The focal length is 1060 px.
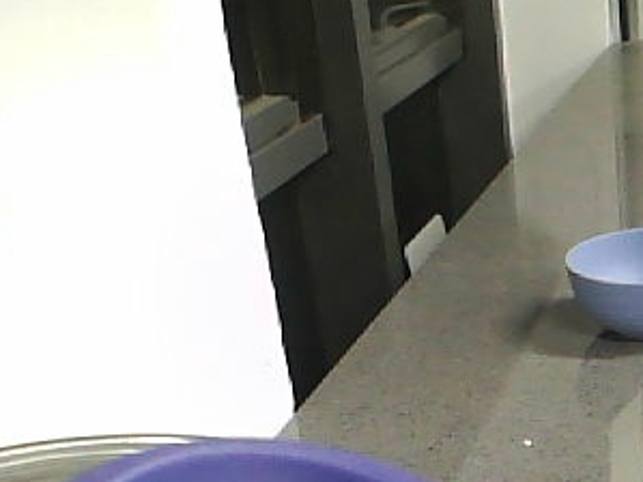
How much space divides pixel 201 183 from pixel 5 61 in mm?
231

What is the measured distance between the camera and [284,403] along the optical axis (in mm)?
949

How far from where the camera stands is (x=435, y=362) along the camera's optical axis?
1020mm

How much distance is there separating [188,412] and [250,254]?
15.6cm

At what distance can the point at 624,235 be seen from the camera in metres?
1.07

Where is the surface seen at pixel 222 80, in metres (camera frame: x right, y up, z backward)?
(-0.079, 0.127, -0.846)

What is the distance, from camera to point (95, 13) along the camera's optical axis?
27.17 inches

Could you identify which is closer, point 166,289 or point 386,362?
point 166,289

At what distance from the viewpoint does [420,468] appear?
840 millimetres

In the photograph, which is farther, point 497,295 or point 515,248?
point 515,248

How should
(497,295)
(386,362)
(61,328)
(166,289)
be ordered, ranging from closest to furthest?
(61,328) → (166,289) → (386,362) → (497,295)

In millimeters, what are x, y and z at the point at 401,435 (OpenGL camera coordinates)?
(67, -165, -892)

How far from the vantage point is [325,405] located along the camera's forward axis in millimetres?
963

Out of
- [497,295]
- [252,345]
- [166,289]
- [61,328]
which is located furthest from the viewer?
[497,295]

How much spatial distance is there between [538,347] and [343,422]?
21.8 centimetres

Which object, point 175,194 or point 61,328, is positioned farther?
point 175,194

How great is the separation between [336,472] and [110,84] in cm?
61.6

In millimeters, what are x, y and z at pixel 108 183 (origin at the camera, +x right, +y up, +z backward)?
(-142, 38, -702)

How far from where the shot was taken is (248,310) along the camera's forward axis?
887mm

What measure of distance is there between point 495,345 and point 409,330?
4.01 inches

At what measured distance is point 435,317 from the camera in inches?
44.50

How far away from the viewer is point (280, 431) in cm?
92.7

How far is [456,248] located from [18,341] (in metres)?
0.80
